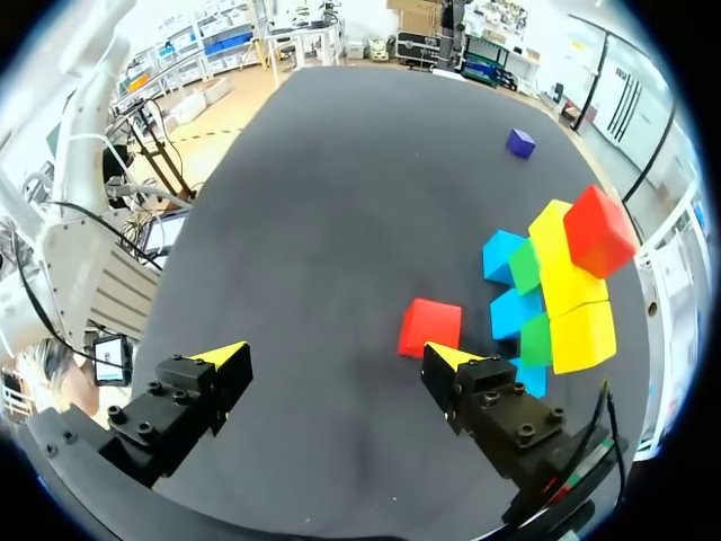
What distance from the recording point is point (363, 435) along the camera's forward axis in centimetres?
12.0

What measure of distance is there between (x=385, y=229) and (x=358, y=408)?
13.6cm

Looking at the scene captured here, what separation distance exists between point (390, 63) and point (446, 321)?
12.656 feet

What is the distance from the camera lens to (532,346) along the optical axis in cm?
10.1

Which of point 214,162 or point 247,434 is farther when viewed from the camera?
point 214,162

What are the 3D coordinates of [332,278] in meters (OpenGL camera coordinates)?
(-0.009, -0.012, -0.172)

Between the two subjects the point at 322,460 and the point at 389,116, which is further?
the point at 389,116

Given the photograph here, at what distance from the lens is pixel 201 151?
1568mm

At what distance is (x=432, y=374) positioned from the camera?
0.290ft

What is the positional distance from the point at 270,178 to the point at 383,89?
11.08 inches

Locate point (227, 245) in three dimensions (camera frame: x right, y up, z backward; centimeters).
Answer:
(-10.2, 1.5, -18.9)

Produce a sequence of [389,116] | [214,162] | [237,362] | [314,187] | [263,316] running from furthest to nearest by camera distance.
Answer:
[214,162], [389,116], [314,187], [263,316], [237,362]

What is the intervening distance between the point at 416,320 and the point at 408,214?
10.4 centimetres

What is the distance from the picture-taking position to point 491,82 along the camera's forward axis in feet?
7.85

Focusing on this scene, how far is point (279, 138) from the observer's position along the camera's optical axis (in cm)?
26.2

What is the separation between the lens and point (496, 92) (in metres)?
0.38

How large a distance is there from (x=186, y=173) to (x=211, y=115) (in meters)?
1.03

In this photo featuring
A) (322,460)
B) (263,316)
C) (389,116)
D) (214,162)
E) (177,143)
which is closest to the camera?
(322,460)

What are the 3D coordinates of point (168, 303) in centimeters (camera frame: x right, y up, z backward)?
(-15.4, -3.6, -16.4)

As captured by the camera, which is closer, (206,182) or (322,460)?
(322,460)

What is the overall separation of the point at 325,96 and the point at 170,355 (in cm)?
40.5

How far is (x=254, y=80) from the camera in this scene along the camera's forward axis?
2.33m

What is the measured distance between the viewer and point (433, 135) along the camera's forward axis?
0.849ft
